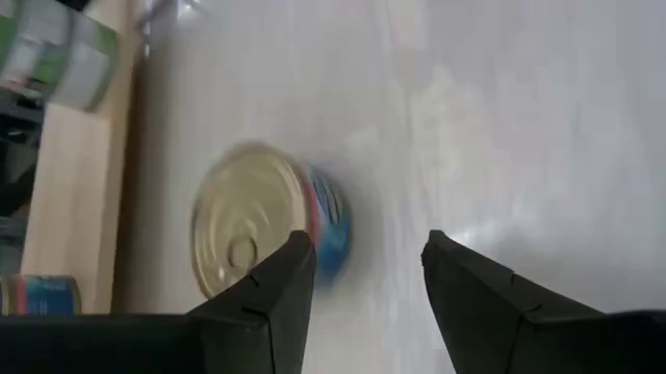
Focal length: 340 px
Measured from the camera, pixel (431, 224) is 17.3 centimeters away.
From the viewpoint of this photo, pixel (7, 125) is 263.0 centimeters away.
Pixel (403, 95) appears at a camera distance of 19.7 centimeters.
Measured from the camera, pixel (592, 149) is 14.2 centimeters away.
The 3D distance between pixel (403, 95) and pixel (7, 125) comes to 360.8 centimeters.
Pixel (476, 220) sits 16.2 centimeters from the camera.
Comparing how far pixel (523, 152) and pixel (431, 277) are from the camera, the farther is pixel (523, 152).
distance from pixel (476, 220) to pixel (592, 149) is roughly 5.6 centimeters
